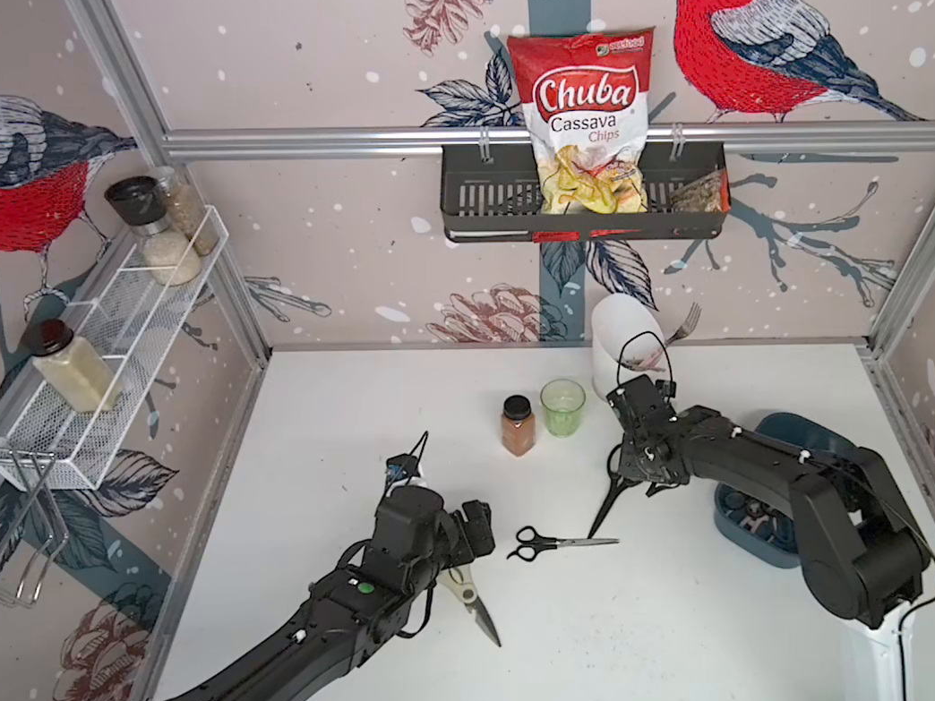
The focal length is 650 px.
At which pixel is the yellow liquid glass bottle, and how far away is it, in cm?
(73, 367), 67.3 cm
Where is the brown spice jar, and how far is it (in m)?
(518, 417), 1.005 m
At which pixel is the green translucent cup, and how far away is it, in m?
(562, 400), 1.090 m
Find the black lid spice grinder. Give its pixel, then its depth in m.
(141, 203), 0.787 m
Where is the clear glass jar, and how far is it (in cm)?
(185, 205), 86.3 cm
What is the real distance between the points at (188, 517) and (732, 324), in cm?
101.5
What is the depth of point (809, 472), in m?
0.588
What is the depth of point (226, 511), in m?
1.026
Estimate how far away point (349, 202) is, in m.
1.062
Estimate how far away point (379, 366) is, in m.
1.229
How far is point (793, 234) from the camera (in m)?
1.126
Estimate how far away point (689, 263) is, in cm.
117.0
